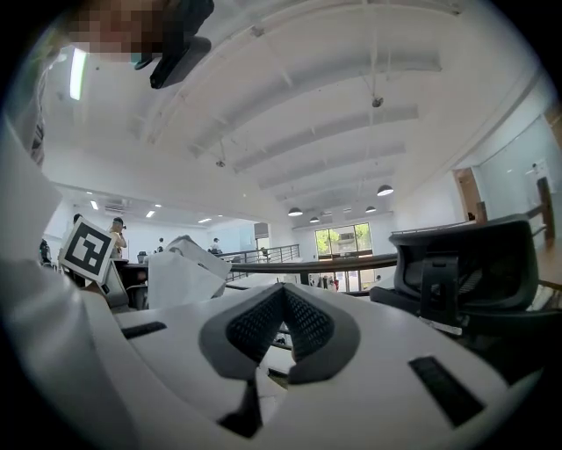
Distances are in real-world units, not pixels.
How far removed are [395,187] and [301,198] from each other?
4627 millimetres

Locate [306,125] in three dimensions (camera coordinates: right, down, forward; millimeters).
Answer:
(549, -2321, 2845)

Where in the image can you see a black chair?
[464,264]

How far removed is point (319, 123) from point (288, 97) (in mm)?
1179

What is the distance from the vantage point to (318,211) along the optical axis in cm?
753.8

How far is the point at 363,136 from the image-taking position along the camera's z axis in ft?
10.052

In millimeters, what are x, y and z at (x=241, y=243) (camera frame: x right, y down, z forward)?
(-2237, 1262, 6630)

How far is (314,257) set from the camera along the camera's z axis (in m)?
7.565

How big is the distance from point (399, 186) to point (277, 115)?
562.5 cm

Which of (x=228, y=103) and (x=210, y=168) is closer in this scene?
(x=228, y=103)

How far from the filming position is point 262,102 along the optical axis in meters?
2.021

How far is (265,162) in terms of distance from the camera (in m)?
4.175

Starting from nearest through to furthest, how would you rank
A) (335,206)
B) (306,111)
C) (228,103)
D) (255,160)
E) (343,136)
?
(228,103) → (306,111) → (343,136) → (255,160) → (335,206)

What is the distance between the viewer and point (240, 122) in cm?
240.6

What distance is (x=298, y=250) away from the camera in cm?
797.2

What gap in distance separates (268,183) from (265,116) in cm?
299.7

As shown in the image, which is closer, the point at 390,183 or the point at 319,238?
the point at 390,183

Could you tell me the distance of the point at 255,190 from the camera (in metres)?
5.340
